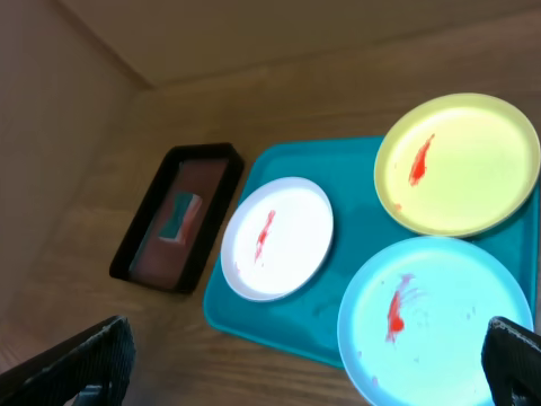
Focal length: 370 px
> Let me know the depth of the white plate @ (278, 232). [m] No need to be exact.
0.54 m.
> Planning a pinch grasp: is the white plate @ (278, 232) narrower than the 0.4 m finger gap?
Yes.
